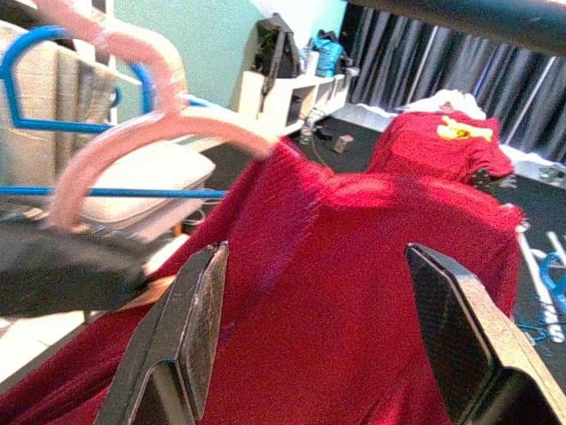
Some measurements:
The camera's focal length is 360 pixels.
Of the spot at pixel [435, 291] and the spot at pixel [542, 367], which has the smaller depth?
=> spot at pixel [542, 367]
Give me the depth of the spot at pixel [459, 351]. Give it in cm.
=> 7.8
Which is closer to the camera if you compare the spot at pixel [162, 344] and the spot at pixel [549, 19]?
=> spot at pixel [162, 344]
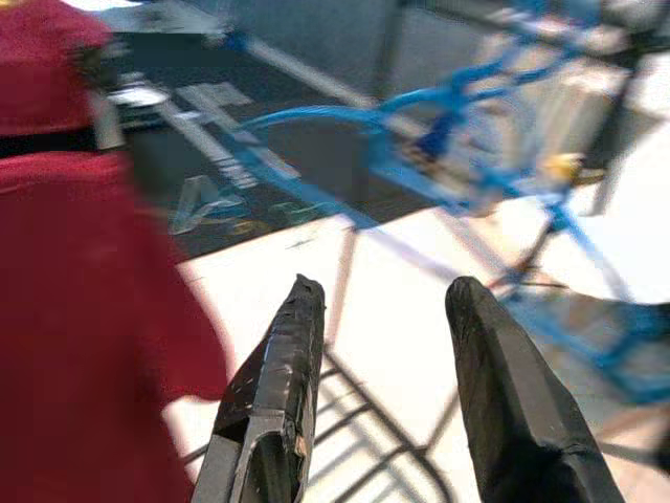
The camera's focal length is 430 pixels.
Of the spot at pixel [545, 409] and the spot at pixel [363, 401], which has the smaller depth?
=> spot at pixel [545, 409]
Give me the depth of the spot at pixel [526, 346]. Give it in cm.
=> 7.5
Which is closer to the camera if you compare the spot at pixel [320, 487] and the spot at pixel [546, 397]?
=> spot at pixel [546, 397]
